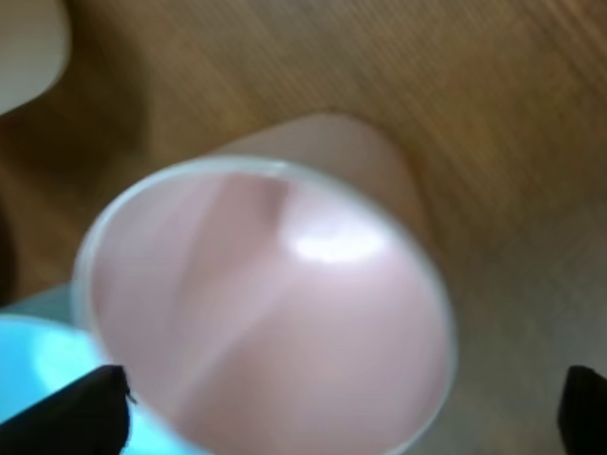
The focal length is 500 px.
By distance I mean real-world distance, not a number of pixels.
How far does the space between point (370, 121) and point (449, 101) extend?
0.027 metres

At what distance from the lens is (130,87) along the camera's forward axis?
0.605 ft

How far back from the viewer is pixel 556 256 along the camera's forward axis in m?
0.170

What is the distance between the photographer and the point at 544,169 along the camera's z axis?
15.9 cm

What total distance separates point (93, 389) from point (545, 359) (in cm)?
16.5

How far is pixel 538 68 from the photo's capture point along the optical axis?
14.8cm

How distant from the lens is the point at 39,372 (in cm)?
24.7

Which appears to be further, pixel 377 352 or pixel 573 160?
pixel 573 160

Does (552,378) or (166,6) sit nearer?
(166,6)

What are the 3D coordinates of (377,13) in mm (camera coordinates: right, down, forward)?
(23, -67, 153)

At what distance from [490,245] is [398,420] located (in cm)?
8.9

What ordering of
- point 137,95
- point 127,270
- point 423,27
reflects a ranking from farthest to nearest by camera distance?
point 137,95, point 423,27, point 127,270

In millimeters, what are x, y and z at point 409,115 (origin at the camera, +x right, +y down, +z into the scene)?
(35, -37, 164)

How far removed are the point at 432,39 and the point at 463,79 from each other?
0.016m

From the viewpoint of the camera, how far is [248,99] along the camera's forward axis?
0.575 feet

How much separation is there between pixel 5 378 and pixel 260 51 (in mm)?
183

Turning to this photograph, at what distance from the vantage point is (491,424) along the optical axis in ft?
0.677

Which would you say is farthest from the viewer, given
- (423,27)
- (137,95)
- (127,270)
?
(137,95)

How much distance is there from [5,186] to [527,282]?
21.0 cm

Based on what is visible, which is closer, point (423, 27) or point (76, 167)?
point (423, 27)

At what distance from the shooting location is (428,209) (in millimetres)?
175

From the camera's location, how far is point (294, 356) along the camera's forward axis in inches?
5.58

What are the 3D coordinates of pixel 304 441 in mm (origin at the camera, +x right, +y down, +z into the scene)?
(0, 51, 121)
